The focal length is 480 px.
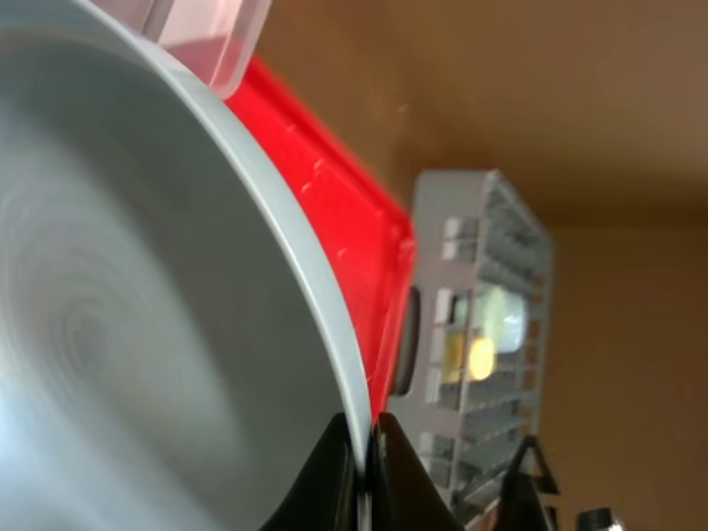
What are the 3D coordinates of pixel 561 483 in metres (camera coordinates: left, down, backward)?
(-0.454, 0.476, -1.023)

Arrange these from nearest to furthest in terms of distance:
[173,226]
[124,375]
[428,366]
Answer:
[173,226] → [124,375] → [428,366]

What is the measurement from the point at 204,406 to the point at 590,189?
1010 millimetres

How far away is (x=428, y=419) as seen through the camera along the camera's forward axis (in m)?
0.612

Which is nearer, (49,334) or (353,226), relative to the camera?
(49,334)

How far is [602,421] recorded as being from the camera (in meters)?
1.010

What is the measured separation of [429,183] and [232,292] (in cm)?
56.7

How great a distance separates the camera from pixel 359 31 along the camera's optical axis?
1.784 ft

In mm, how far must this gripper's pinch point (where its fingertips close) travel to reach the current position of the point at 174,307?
81

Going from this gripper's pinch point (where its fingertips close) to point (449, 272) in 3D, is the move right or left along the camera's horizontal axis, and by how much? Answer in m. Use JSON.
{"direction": "right", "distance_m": 0.124}

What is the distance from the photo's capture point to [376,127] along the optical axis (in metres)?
0.583

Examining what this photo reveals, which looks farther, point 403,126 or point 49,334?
point 403,126

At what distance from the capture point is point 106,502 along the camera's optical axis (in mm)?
165

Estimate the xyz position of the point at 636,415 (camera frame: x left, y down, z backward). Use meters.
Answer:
(-0.596, 0.316, -0.981)

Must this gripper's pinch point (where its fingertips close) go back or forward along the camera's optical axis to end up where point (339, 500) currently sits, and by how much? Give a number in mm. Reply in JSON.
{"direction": "back", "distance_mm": 33}

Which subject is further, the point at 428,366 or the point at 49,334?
the point at 428,366

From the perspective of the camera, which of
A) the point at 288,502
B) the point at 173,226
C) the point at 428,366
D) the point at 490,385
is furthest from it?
the point at 490,385

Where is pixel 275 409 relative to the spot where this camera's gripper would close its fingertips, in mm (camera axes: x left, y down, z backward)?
(24, 7, -40)

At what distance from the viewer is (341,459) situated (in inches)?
2.82

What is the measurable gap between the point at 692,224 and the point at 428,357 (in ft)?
2.560

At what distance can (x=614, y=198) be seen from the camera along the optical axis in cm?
99.1

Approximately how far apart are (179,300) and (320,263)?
0.068 m

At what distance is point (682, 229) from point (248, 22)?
1078 mm

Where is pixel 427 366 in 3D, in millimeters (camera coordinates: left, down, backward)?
(-96, 133, -625)

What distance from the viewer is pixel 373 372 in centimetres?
59.4

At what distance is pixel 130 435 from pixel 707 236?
1.172 m

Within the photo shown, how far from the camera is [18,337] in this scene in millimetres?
171
